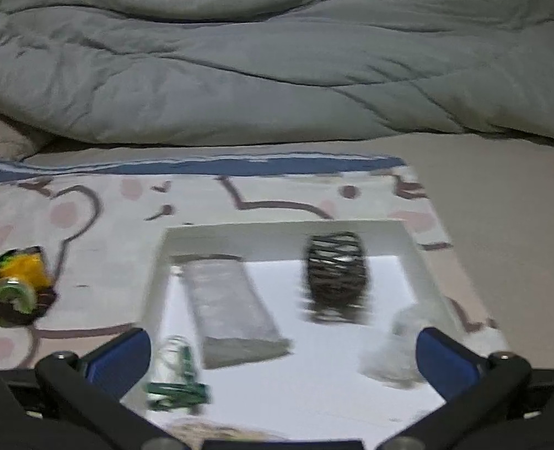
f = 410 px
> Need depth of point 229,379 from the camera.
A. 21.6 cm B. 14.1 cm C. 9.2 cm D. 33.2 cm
D
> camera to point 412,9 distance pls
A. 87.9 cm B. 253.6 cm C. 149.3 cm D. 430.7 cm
A
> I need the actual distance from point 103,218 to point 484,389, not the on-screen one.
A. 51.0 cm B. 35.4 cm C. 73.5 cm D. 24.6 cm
A
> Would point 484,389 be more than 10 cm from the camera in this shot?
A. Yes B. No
B
